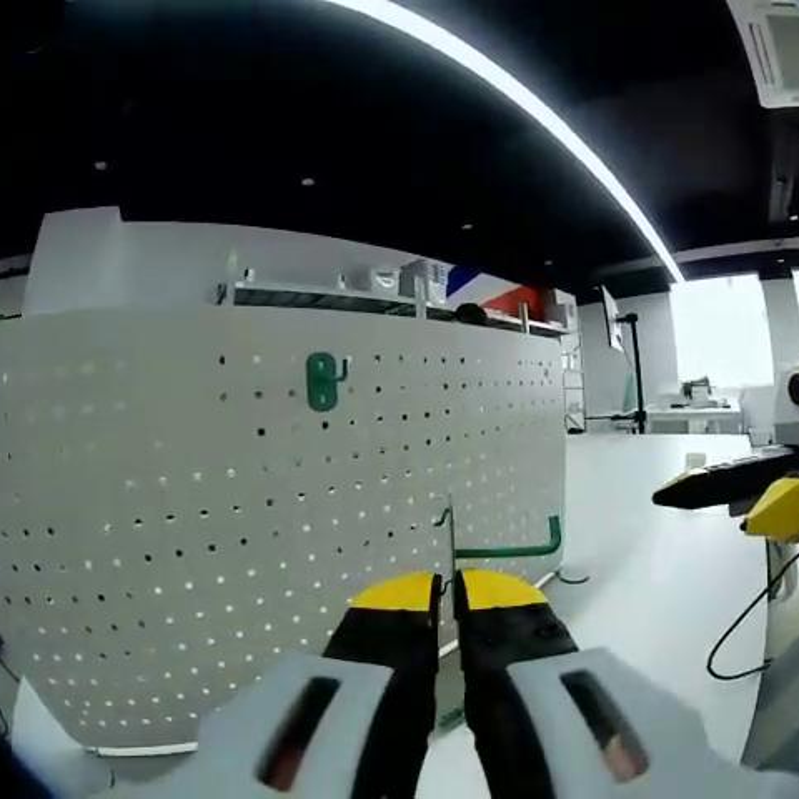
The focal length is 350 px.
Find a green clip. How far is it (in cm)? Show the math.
Location: (322, 367)
Edges: (327, 353), (327, 410)
Size in the image = 410 − 353 = 57 px
Actual size ≈ 4.4 cm
Depth = focal length × actual size / size in the image = 350 × 4.4 / 57 = 27.0 cm
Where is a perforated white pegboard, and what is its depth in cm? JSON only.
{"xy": [173, 525], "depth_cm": 17.7}
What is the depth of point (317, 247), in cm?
269.9
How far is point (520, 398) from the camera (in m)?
0.43
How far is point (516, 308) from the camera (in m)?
4.50
